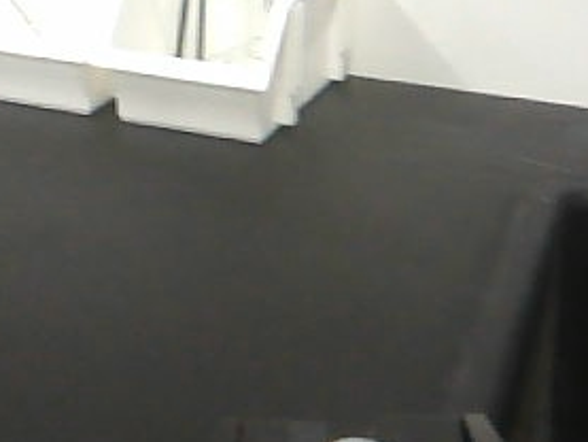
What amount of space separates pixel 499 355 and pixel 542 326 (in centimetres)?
11.4

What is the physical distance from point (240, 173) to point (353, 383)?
0.942ft

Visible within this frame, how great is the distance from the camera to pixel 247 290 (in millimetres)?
642

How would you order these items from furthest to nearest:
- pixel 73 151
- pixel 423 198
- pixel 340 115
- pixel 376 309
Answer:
pixel 340 115 > pixel 73 151 > pixel 423 198 > pixel 376 309

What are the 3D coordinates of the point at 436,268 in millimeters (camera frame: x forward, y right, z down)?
(670, 92, 31)

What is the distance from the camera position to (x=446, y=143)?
2.840 ft

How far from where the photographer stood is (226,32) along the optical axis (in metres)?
0.892

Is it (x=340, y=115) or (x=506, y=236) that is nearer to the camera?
(x=506, y=236)

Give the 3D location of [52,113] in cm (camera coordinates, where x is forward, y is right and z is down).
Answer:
(90.7, -20.6, -9.1)

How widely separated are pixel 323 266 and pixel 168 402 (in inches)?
6.66

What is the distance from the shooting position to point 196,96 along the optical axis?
848mm

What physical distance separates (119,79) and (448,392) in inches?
17.41

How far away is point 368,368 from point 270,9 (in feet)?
1.396

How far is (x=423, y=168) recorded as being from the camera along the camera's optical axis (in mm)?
819

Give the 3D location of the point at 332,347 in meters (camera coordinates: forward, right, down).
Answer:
(0.585, 0.022, 0.071)

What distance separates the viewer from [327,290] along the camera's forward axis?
2.111 feet

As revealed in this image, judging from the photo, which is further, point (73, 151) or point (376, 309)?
point (73, 151)

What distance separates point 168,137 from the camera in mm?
865

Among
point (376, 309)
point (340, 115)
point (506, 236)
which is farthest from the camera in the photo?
point (340, 115)

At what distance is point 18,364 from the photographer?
56.7cm

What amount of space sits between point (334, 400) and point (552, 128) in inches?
17.82

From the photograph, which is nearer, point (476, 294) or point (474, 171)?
point (476, 294)

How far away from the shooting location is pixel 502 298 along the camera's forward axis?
2.070 feet
